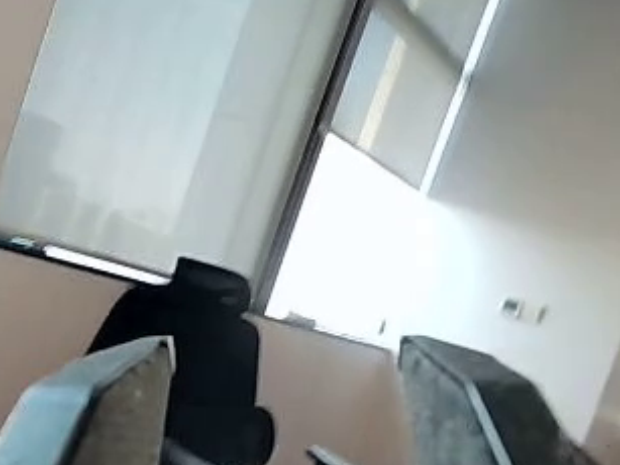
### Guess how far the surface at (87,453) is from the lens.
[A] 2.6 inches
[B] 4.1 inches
A

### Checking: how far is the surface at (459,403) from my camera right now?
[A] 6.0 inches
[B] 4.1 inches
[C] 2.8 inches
C

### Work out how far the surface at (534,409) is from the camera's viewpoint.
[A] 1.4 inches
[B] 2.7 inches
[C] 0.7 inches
B

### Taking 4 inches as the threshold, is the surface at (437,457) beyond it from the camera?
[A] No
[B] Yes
A

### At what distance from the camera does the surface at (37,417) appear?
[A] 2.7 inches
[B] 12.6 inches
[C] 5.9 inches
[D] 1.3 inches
A

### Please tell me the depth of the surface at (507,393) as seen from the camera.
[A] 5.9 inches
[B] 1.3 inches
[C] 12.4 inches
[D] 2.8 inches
D

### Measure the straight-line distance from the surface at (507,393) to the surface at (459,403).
0.2 inches

